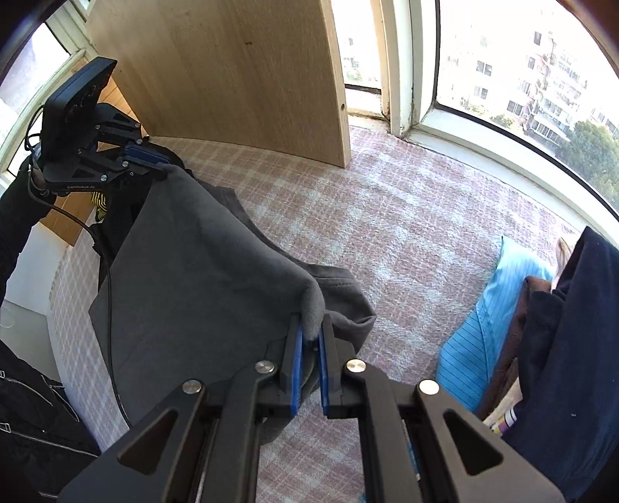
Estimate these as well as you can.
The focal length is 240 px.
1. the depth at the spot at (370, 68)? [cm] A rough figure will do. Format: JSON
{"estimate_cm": 21}
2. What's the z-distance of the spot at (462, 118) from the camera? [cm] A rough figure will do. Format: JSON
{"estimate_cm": 21}
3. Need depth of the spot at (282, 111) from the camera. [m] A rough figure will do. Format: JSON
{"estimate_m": 0.21}
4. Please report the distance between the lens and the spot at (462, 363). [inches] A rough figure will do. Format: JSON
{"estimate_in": 5}
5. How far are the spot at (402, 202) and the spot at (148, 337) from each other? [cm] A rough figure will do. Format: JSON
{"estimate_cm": 27}
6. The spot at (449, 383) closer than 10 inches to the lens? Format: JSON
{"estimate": true}
